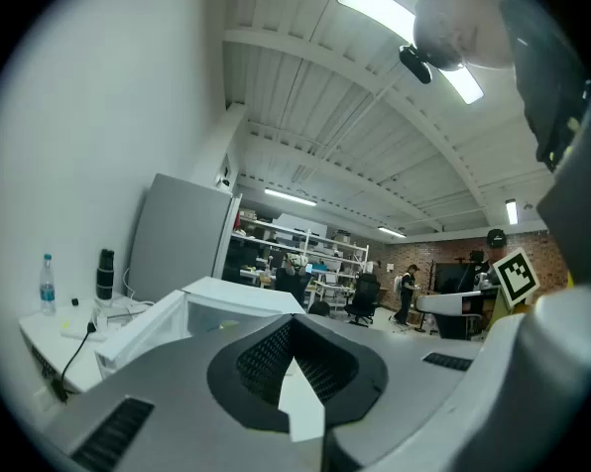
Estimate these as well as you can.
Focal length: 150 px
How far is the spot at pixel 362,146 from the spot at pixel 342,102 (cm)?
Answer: 75.8 cm
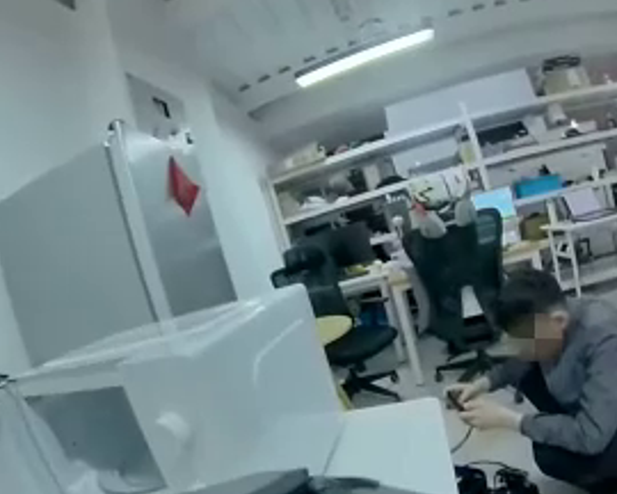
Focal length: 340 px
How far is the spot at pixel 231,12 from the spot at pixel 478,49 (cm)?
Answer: 250.0 cm
